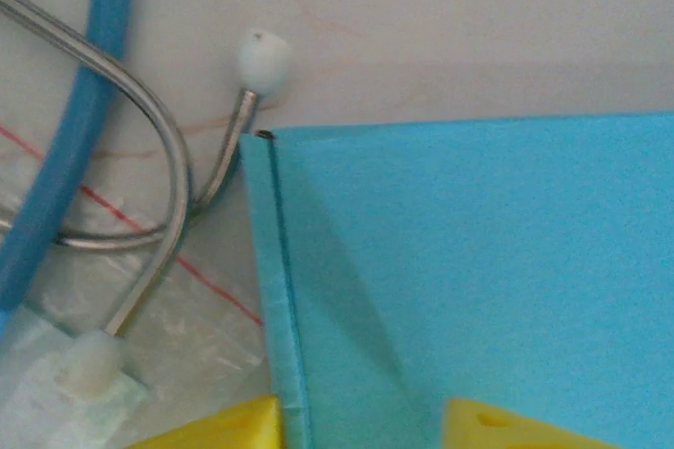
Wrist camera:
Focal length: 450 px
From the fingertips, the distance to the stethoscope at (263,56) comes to 87 mm.
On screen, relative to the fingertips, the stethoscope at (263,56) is higher.
